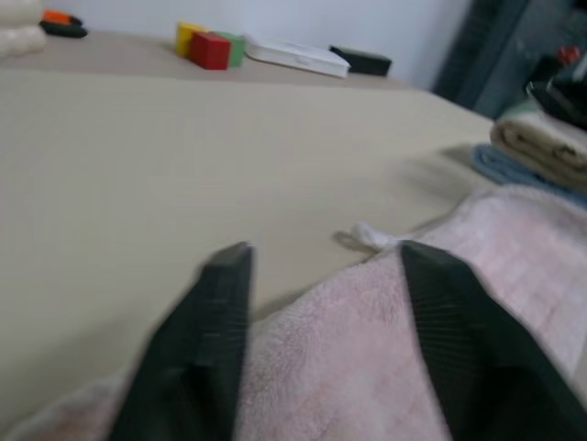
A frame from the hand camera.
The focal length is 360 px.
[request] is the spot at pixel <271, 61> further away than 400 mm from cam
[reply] yep
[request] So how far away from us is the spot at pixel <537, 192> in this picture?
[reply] approximately 36.9 cm
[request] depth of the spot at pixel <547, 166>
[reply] approximately 40.0 cm
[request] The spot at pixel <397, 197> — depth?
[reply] approximately 31.4 cm
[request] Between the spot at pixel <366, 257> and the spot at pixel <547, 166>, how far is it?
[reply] approximately 30.7 cm
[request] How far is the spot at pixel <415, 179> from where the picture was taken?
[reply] approximately 36.4 cm
